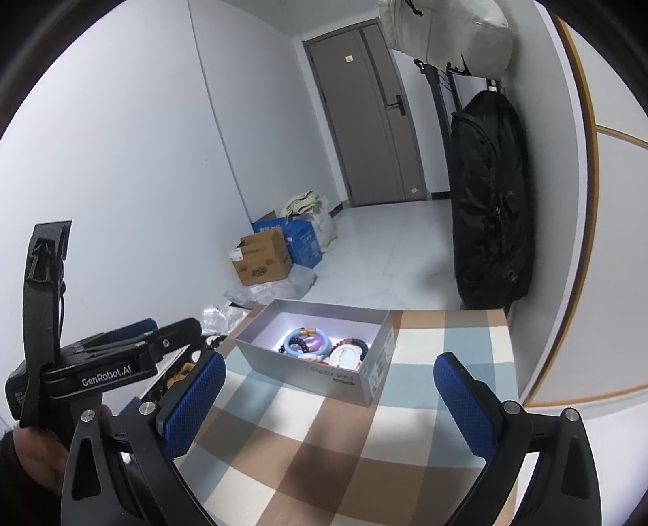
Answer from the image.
Work out whether the spot at (229, 79) or the spot at (472, 261) is the more distant one. spot at (229, 79)
Work out whether the spot at (382, 116) or the spot at (177, 264) is the more distant one. spot at (382, 116)
Work out whether the spot at (199, 302) or the spot at (161, 215) is the more distant one. spot at (199, 302)
I need the actual distance from the spot at (268, 98) to the spot at (161, 215), not the on-screen one. Give it in inches. Just the number. 50.6
